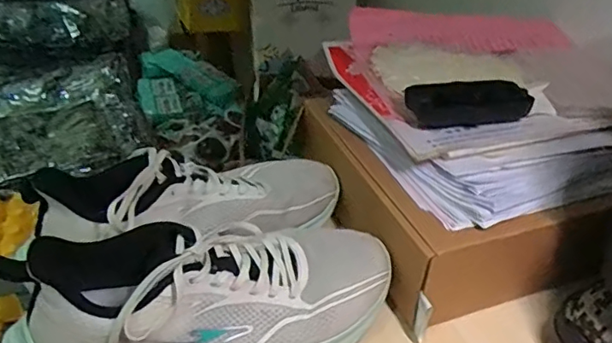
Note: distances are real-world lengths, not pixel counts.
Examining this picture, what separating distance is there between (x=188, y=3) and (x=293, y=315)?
1.111 m

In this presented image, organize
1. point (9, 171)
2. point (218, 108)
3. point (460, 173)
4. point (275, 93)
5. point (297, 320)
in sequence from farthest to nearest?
point (218, 108) → point (9, 171) → point (275, 93) → point (460, 173) → point (297, 320)

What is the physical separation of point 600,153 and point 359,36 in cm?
27.9

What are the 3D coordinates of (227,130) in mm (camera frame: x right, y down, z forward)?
(-191, -101, 1304)

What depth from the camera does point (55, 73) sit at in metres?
1.431

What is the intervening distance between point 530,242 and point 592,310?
71mm

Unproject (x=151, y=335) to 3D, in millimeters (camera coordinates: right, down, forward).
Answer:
(-99, 106, 344)

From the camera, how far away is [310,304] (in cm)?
40.2

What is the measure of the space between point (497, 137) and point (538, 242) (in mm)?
98

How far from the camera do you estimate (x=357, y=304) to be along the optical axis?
15.79 inches

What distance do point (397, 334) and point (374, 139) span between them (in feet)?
0.588

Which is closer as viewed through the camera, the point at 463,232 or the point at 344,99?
the point at 463,232

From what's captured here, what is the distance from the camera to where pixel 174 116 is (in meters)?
1.376

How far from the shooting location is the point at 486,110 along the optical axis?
19.03 inches

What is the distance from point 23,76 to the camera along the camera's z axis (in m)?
1.403

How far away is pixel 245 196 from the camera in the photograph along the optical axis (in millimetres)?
468

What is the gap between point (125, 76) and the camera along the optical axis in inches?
56.93

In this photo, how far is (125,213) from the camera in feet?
1.342

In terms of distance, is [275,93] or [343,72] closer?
[343,72]

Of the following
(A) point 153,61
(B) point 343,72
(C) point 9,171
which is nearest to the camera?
(B) point 343,72

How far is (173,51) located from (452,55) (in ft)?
3.849

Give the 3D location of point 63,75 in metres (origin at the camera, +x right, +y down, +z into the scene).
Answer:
(-0.656, -0.260, 1.443)
